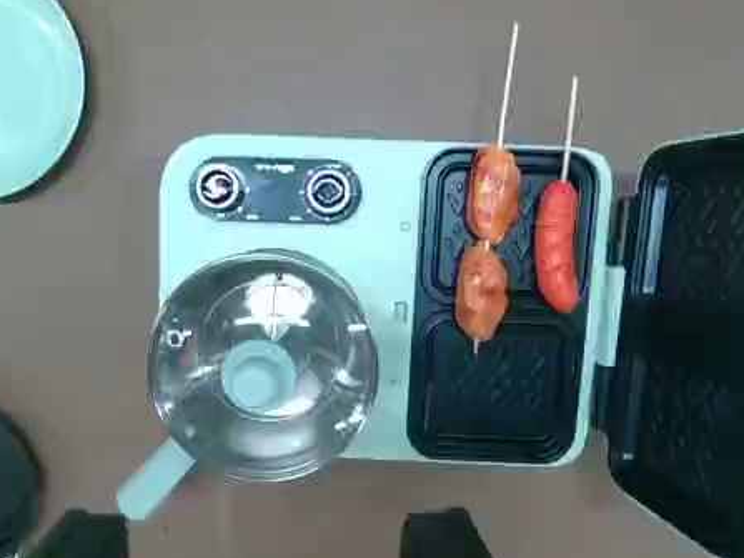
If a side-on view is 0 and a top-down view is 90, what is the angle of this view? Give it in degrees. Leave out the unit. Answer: 84
